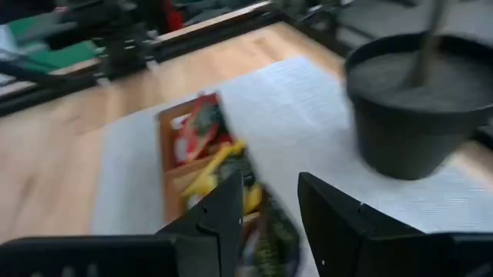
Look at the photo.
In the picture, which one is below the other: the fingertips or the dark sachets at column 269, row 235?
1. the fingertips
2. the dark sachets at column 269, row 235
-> 2
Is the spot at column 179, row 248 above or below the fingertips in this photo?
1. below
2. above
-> 1
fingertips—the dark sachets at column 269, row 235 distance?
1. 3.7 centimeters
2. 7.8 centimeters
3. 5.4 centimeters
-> 3
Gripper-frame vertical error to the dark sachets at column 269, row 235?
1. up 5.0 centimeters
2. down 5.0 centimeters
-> 2
